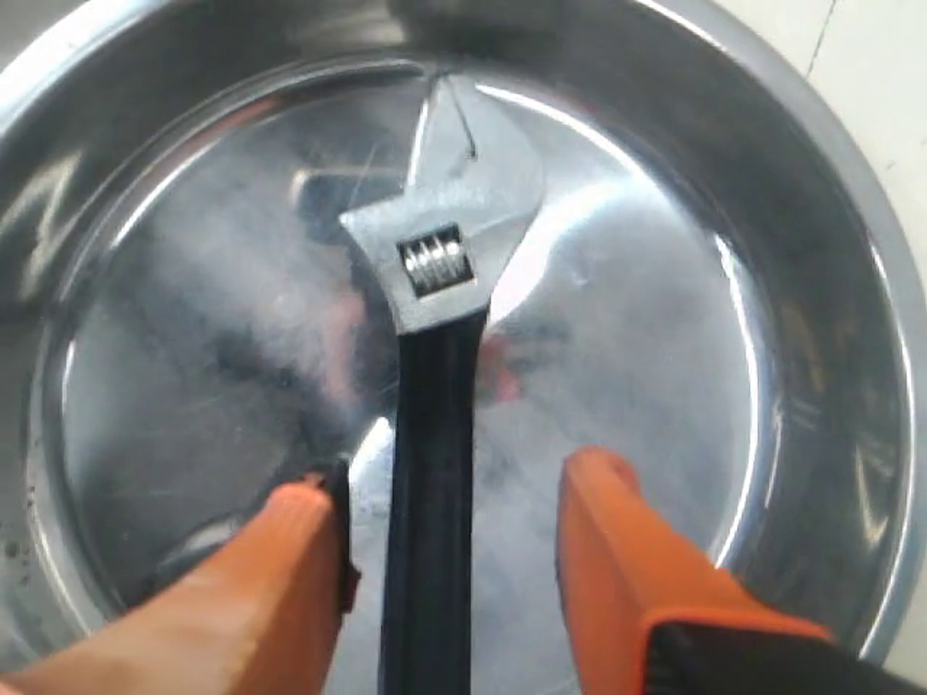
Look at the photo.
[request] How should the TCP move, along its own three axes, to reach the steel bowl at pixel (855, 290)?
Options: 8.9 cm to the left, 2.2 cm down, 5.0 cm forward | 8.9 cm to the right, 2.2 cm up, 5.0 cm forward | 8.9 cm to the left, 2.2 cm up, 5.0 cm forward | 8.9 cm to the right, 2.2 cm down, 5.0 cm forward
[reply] 8.9 cm to the right, 2.2 cm up, 5.0 cm forward
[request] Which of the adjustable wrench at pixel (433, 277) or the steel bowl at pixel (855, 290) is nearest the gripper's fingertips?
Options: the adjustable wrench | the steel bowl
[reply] the adjustable wrench
